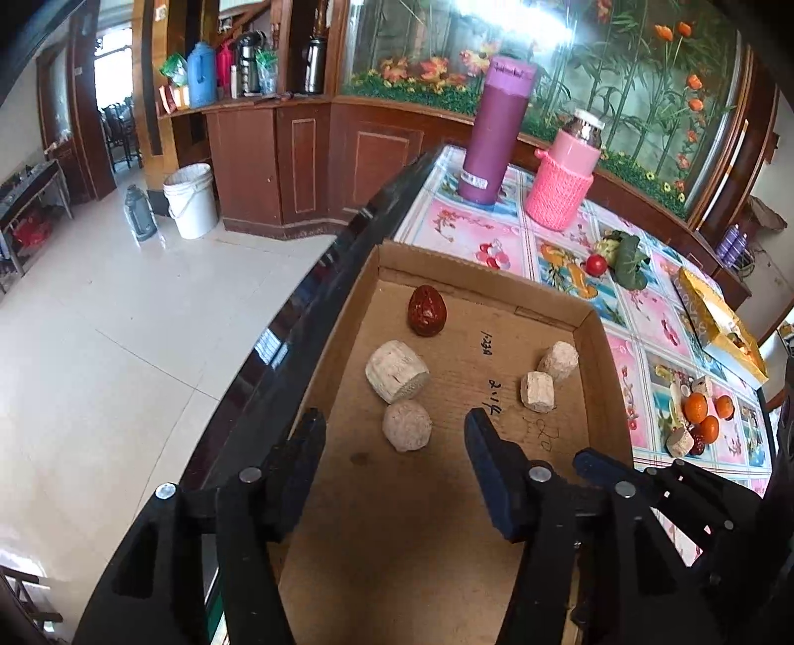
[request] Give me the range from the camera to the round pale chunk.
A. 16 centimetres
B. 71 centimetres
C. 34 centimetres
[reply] A. 16 centimetres
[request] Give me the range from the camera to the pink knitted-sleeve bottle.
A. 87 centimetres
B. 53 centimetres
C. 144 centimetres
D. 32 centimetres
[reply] D. 32 centimetres
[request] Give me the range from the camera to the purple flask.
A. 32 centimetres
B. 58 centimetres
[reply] A. 32 centimetres
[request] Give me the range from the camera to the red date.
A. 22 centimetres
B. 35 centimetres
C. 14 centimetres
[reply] A. 22 centimetres
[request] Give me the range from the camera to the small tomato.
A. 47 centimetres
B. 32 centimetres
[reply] B. 32 centimetres
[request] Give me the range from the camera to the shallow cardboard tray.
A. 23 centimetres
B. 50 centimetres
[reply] A. 23 centimetres
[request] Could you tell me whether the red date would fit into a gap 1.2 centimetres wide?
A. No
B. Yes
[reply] A. No
